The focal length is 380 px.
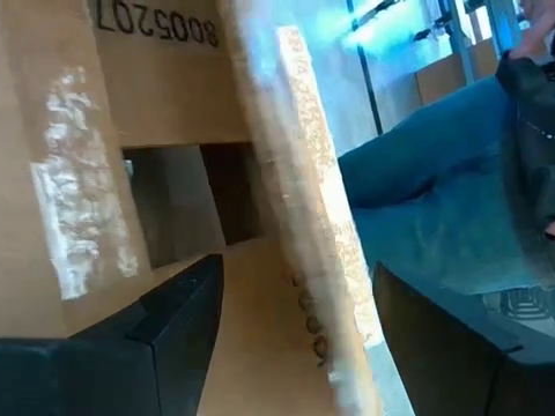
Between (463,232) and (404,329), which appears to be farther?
(463,232)

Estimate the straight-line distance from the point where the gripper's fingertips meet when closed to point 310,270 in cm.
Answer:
3.6

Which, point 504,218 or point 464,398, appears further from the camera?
point 504,218

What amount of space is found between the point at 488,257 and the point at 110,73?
72.5 cm

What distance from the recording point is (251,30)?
0.487 ft

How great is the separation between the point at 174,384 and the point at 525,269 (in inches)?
29.75

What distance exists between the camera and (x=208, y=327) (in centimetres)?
8.9

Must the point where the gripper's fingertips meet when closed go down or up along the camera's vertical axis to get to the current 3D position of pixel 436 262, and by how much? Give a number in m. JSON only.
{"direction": "down", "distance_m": 0.088}

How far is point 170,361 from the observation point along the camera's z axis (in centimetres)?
6.4

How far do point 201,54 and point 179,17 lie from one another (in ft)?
0.057

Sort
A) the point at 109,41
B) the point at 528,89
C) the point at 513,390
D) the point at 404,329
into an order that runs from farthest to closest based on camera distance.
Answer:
the point at 528,89 → the point at 109,41 → the point at 404,329 → the point at 513,390

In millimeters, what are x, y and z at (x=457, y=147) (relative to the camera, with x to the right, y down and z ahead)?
(366, -124, 774)

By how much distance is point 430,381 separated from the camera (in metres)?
0.078

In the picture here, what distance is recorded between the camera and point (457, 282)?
0.745 meters

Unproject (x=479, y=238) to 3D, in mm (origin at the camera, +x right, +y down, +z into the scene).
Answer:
(368, 56, 692)

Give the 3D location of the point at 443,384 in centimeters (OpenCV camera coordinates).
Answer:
(3.2, 3.5, 7.3)

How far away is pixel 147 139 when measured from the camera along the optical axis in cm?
13.7

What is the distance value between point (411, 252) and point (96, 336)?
30.70 inches

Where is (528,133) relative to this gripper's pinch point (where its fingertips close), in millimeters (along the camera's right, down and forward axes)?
(399, -141, 504)

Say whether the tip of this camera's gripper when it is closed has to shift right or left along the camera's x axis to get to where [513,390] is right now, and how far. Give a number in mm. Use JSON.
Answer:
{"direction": "right", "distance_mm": 29}

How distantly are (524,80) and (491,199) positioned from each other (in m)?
0.202

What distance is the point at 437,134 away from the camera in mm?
796

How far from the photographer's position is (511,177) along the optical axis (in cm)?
66.0

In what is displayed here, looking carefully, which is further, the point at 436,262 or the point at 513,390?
the point at 436,262

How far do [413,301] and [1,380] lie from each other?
0.246 feet

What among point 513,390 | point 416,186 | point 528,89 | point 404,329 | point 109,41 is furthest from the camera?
point 416,186

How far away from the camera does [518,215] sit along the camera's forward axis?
64.6cm
